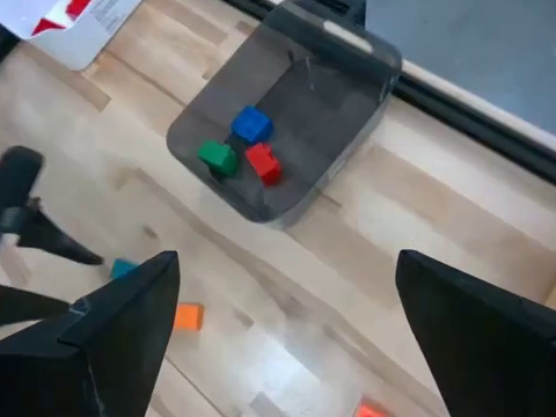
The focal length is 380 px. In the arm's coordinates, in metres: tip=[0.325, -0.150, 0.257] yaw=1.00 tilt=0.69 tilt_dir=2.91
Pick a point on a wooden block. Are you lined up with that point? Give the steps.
Wooden block: pixel (189, 313)
Going straight down, the gripper lands at: (348, 302)
Error right in the image ≈ -0.156 m
Error up in the image ≈ -0.010 m
Image right, in the arm's axes = (cos(yaw), sin(yaw)) = (cos(1.00), sin(1.00)) = (0.540, 0.841)
Image up, in the arm's axes = (-sin(yaw), cos(yaw)) = (-0.841, 0.540)
Move = error right * image right + error up * image up = -0.156 * (0.540, 0.841) + (-0.010) * (-0.841, 0.540) = (-0.076, -0.137) m
Target = tip + move = (0.325, -0.150) + (-0.076, -0.137) = (0.249, -0.287) m
Length of the move = sqrt((-0.076)^2 + (-0.137)^2) = 0.157 m
Lined up (within 0.02 m)? 0.157 >= 0.02, so no
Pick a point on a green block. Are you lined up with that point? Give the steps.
Green block: pixel (218, 155)
Going straight down, the gripper lands at: (348, 302)
Error right in the image ≈ -0.118 m
Error up in the image ≈ 0.144 m
Image right, in the arm's axes = (cos(yaw), sin(yaw)) = (cos(1.00), sin(1.00)) = (0.540, 0.841)
Image up, in the arm's axes = (-sin(yaw), cos(yaw)) = (-0.841, 0.540)
Move = error right * image right + error up * image up = -0.118 * (0.540, 0.841) + 0.144 * (-0.841, 0.540) = (-0.185, -0.021) m
Target = tip + move = (0.325, -0.150) + (-0.185, -0.021) = (0.140, -0.171) m
Length of the move = sqrt((-0.185)^2 + (-0.021)^2) = 0.186 m
Lined up (within 0.02 m)? 0.186 >= 0.02, so no
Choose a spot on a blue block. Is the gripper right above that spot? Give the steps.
Blue block: pixel (251, 125)
Going straight down, the gripper lands at: (348, 302)
Error right in the image ≈ -0.087 m
Error up in the image ≈ 0.180 m
Image right, in the arm's axes = (cos(yaw), sin(yaw)) = (cos(1.00), sin(1.00)) = (0.540, 0.841)
Image up, in the arm's axes = (-sin(yaw), cos(yaw)) = (-0.841, 0.540)
Move = error right * image right + error up * image up = -0.087 * (0.540, 0.841) + 0.180 * (-0.841, 0.540) = (-0.198, 0.024) m
Target = tip + move = (0.325, -0.150) + (-0.198, 0.024) = (0.127, -0.126) m
Length of the move = sqrt((-0.198)^2 + 0.024^2) = 0.199 m
Lined up (within 0.02 m)? 0.199 >= 0.02, so no
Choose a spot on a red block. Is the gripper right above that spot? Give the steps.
Red block: pixel (258, 154)
Going straight down, the gripper lands at: (348, 302)
Error right in the image ≈ -0.076 m
Error up in the image ≈ 0.141 m
Image right, in the arm's axes = (cos(yaw), sin(yaw)) = (cos(1.00), sin(1.00)) = (0.540, 0.841)
Image up, in the arm's axes = (-sin(yaw), cos(yaw)) = (-0.841, 0.540)
Move = error right * image right + error up * image up = -0.076 * (0.540, 0.841) + 0.141 * (-0.841, 0.540) = (-0.160, 0.012) m
Target = tip + move = (0.325, -0.150) + (-0.160, 0.012) = (0.165, -0.138) m
Length of the move = sqrt((-0.160)^2 + 0.012^2) = 0.160 m
Lined up (within 0.02 m)? 0.160 >= 0.02, so no
